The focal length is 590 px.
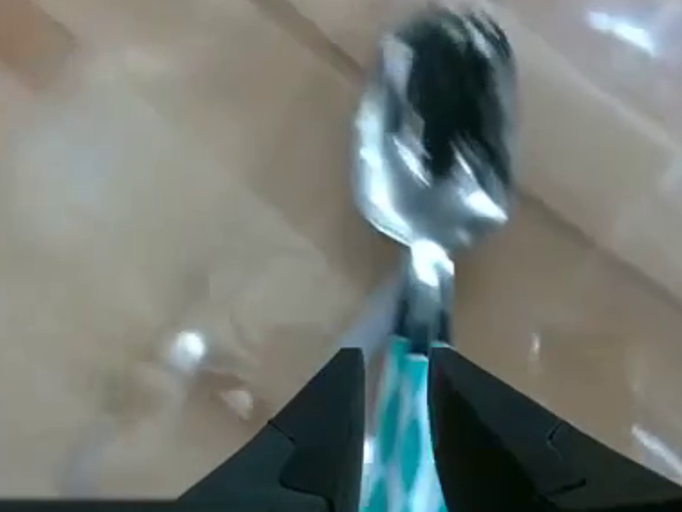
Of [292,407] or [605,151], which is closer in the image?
[292,407]

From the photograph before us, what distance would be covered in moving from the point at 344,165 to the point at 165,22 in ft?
0.24

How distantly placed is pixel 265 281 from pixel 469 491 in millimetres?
107

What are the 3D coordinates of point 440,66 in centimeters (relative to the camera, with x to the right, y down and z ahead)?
(2.4, -4.6, 14.4)

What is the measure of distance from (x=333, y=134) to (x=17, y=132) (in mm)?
104

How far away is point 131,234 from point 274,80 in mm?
65

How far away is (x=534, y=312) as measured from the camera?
0.17m

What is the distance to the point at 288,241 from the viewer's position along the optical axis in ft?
0.58

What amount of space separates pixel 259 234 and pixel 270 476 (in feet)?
0.40

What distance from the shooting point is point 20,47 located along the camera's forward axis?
0.640 feet

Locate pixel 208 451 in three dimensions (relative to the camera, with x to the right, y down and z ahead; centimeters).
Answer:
(-4.0, 5.9, 17.5)

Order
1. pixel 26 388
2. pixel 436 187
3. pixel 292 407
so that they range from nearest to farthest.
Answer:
pixel 292 407, pixel 436 187, pixel 26 388

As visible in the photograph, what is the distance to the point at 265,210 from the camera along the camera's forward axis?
0.18 meters

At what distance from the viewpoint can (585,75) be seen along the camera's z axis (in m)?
0.17

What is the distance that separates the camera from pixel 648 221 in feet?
0.53

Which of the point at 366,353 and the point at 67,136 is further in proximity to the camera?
the point at 67,136

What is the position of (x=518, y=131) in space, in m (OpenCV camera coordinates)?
(0.051, -0.036, 0.170)

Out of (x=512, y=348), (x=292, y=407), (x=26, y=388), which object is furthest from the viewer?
(x=26, y=388)

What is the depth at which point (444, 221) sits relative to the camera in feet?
0.48

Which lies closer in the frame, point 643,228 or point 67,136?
point 643,228

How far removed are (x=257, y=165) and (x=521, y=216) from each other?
7.9 cm

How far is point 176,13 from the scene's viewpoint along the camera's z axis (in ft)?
0.62

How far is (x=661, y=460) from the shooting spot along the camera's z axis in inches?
6.19
